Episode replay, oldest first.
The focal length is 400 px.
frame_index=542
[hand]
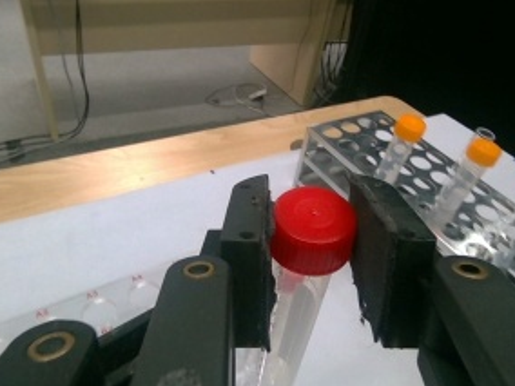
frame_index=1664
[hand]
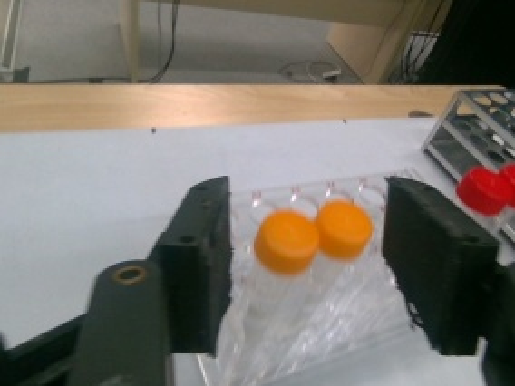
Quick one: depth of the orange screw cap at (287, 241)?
129 mm

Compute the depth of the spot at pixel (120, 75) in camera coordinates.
1648 mm

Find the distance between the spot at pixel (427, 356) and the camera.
244 mm

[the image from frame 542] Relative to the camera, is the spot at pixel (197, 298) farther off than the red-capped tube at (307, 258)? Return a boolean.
false

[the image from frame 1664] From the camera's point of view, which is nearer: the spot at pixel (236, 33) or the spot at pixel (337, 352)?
the spot at pixel (337, 352)

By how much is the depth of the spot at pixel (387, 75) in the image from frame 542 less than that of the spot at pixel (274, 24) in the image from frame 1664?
922 mm

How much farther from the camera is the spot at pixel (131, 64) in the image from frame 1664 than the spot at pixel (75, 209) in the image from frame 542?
1209 mm

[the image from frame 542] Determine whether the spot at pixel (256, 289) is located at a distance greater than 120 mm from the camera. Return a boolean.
false

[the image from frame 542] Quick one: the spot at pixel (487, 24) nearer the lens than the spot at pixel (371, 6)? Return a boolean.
true

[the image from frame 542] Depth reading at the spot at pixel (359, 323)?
297 mm

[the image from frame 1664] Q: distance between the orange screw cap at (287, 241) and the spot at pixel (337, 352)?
138 mm

